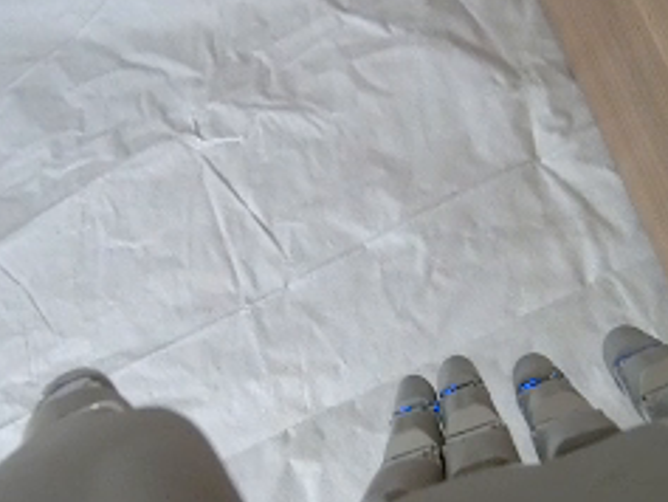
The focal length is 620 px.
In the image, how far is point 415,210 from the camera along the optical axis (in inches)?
22.86

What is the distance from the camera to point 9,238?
28.56 inches

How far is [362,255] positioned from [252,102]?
0.648 ft

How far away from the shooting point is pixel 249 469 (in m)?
0.560

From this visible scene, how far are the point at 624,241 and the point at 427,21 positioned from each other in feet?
0.868

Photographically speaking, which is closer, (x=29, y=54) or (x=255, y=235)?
(x=255, y=235)

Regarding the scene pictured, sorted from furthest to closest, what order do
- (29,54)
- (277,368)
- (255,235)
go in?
(29,54), (255,235), (277,368)

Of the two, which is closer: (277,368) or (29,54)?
(277,368)

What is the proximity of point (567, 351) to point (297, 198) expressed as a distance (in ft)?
0.917

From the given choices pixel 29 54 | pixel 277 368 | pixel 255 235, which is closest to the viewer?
pixel 277 368

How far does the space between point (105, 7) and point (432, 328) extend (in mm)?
540

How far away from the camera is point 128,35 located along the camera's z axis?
2.478 ft

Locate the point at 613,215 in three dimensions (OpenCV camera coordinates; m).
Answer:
(0.233, -0.025, 0.534)

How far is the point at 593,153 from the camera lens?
55.2 cm

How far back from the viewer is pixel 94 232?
2.250 feet

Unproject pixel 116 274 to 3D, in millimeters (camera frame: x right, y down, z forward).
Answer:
(-232, 26, 661)

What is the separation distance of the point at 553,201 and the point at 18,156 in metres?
0.621

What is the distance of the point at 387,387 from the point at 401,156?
199 millimetres

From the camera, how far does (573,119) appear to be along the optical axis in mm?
565

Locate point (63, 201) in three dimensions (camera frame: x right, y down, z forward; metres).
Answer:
(-0.309, -0.049, 0.713)

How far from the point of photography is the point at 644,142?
0.460 metres

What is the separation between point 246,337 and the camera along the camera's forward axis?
595mm

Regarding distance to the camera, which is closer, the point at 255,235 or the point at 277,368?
the point at 277,368
